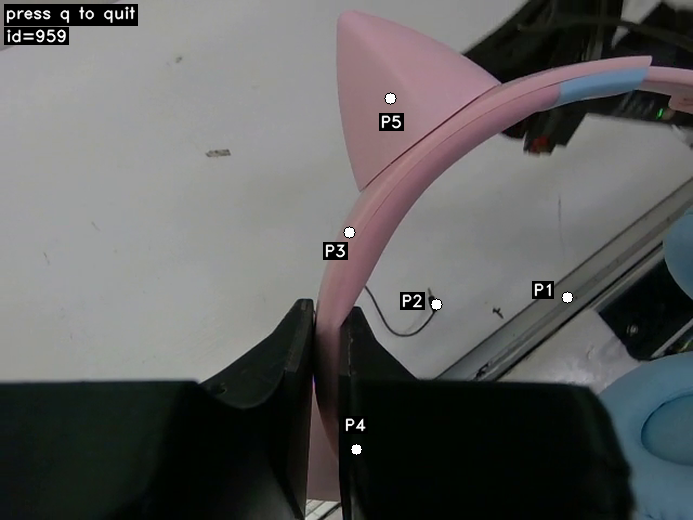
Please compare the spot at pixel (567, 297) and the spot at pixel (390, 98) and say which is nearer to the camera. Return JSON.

{"answer": "spot at pixel (390, 98)"}

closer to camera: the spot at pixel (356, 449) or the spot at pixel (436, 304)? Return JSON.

{"answer": "spot at pixel (356, 449)"}

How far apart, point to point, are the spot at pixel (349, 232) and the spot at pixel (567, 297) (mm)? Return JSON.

{"answer_mm": 484}

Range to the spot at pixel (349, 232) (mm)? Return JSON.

{"answer_mm": 119}

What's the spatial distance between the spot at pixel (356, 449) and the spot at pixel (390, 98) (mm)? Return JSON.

{"answer_mm": 105}

